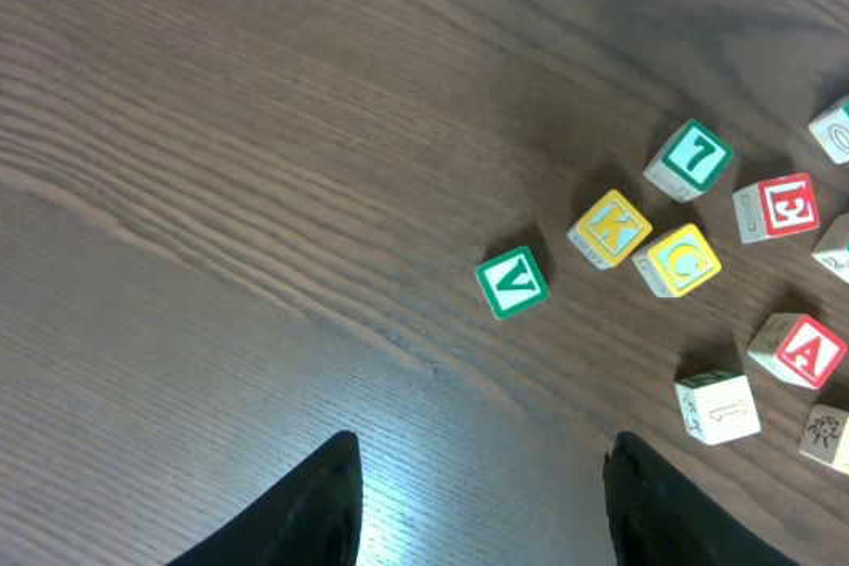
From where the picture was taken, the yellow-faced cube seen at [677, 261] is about 271 millimeters away.
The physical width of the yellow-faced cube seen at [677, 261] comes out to 37 millimeters.
